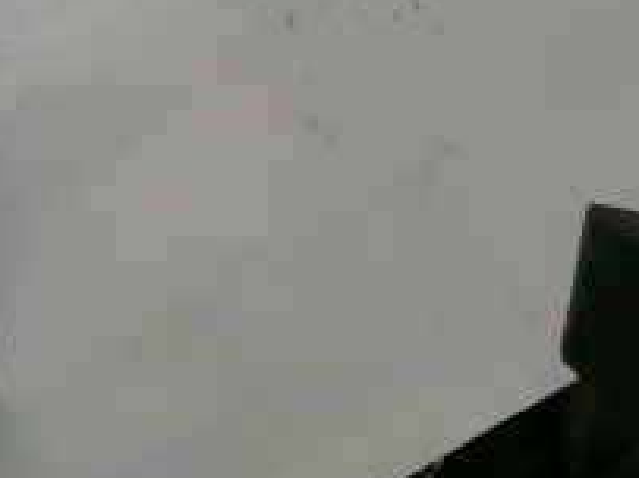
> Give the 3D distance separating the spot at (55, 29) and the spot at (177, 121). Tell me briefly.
approx 6.4 cm
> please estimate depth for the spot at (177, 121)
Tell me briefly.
About 28.3 cm.
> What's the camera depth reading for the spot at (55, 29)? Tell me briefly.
Depth: 26.7 cm.
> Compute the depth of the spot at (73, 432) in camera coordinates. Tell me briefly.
It's roughly 30.0 cm from the lens.
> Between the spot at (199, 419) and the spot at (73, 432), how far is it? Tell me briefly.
Approximately 5.7 cm.
